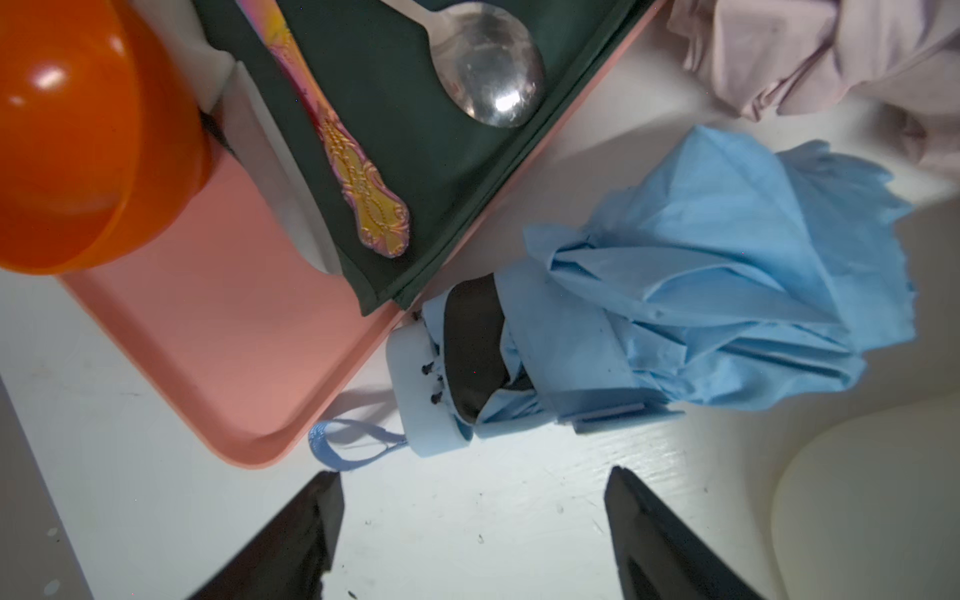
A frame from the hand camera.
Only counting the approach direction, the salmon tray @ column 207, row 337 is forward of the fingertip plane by 9.3cm.
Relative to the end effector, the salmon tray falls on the left.
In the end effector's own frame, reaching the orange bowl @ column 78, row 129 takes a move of 17.6cm to the left, 8.2cm up and 10.1cm forward.
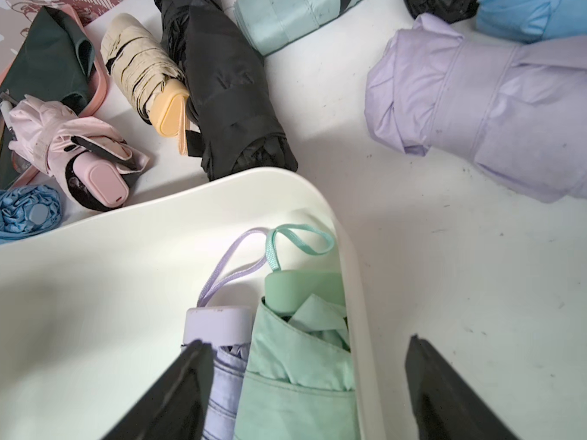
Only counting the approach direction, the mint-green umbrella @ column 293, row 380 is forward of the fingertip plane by 2.9cm.
